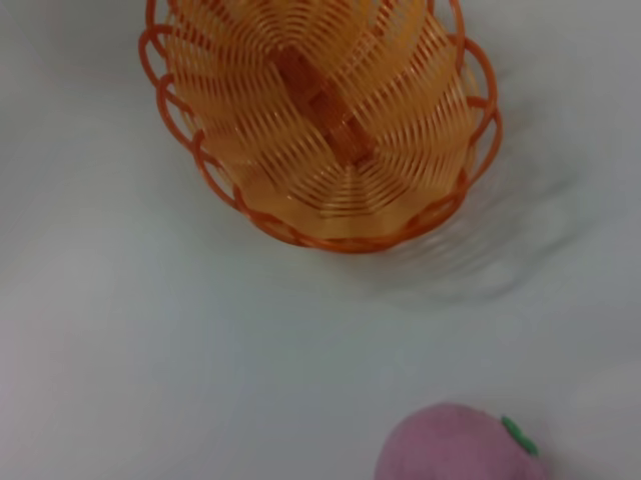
Roughly how far is the spot at pixel (47, 145) from the spot at pixel (474, 373) in the actual scene (mm)? Just the number. Answer: 234
Roughly how far is the spot at pixel (277, 458) from the spot at pixel (19, 404) in the actual scene (mm)? Just the number. Answer: 118
Roughly how far is the spot at pixel (498, 170) from the spot at pixel (252, 137) in the actual scene (mm)? Just the number. Answer: 111
How far away does the spot at pixel (498, 170) sit from the point where this was shot (mm)? Just the number. Answer: 263
Depth to the spot at pixel (277, 458), please. Use mm. Just the number. Answer: 240
How far back from the spot at pixel (19, 404) is the spot at pixel (100, 43) along the optical axis (mm)? Just the number. Answer: 60
Verify: the spot at pixel (252, 137) has smaller depth from the camera than the spot at pixel (474, 373). Yes or no? Answer: no
Give the depth of the spot at pixel (47, 145) relative to the camera. Use mm. Just the number. Answer: 309
